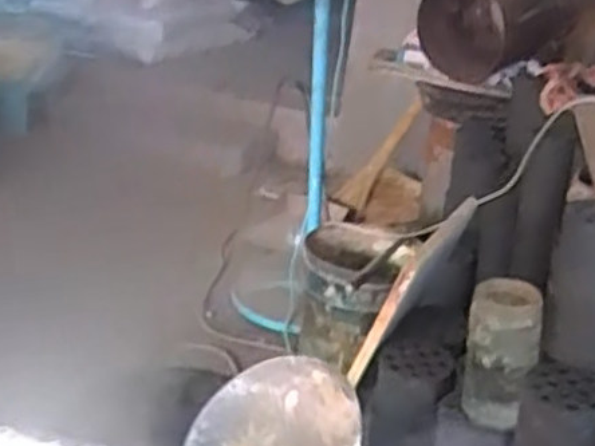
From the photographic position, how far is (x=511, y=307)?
107.0 cm

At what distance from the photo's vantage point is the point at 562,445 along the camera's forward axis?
107.0 centimetres

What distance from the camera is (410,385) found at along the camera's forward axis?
3.992 feet

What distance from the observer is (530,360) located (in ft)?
3.51

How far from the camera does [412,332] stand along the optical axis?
4.255ft

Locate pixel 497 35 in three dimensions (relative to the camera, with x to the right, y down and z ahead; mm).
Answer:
(560, -525, 2622)

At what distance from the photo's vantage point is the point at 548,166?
1836 millimetres

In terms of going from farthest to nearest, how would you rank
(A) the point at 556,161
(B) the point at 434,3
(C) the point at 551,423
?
(B) the point at 434,3
(A) the point at 556,161
(C) the point at 551,423

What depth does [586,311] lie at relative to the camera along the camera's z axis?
1084 mm

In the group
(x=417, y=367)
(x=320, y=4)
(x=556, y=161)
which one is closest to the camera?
(x=417, y=367)

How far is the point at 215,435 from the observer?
0.46 metres

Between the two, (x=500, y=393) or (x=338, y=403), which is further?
(x=500, y=393)

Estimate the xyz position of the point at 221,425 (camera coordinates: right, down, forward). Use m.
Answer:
(-0.037, 0.100, 0.458)

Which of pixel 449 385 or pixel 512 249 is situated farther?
pixel 512 249

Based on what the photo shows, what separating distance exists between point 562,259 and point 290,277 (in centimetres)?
149.6

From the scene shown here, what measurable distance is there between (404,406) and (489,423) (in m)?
0.14

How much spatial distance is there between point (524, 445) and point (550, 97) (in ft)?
4.00

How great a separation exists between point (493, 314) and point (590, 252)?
0.421ft

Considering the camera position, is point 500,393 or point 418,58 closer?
point 500,393

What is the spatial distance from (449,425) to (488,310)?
0.16 meters

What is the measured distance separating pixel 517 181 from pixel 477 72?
95.2cm

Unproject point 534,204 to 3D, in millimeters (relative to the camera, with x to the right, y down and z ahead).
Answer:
(468, -37, 1862)

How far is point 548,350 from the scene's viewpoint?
1102 mm
